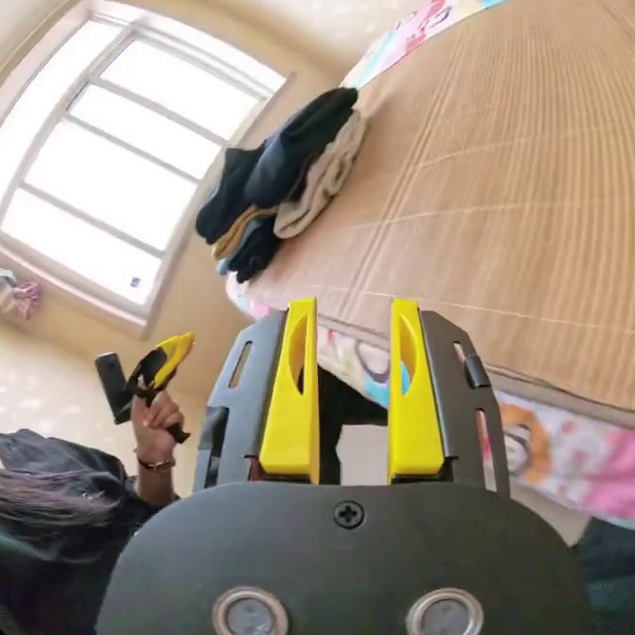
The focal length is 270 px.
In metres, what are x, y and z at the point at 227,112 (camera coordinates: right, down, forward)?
(-0.590, -1.229, 1.303)

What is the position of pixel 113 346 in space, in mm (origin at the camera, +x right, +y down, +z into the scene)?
(-1062, 154, 1171)

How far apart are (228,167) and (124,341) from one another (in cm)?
116.7

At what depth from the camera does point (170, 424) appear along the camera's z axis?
349 mm

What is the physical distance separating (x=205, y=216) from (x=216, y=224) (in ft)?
0.103

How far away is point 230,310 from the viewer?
1399mm

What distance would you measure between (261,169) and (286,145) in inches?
2.70

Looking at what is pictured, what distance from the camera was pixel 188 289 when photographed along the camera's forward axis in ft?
4.272

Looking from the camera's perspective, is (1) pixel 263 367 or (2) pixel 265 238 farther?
(2) pixel 265 238

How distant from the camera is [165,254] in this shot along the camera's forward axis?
126.4cm

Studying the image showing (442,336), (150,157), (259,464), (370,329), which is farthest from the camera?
(150,157)

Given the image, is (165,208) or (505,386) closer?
(505,386)

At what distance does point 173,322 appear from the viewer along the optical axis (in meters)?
1.290

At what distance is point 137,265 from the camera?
126.2cm

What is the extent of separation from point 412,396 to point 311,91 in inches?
72.98

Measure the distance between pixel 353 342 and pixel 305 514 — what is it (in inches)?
8.15

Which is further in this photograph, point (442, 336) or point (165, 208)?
point (165, 208)

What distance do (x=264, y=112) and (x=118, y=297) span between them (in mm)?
1283

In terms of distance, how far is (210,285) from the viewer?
1.337 meters

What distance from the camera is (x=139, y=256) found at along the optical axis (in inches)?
49.62

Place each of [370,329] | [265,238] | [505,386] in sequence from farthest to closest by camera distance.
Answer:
[265,238] → [370,329] → [505,386]

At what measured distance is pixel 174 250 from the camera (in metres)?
1.254

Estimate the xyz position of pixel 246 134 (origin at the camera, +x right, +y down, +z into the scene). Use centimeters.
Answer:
(-42.1, -99.5, 124.9)
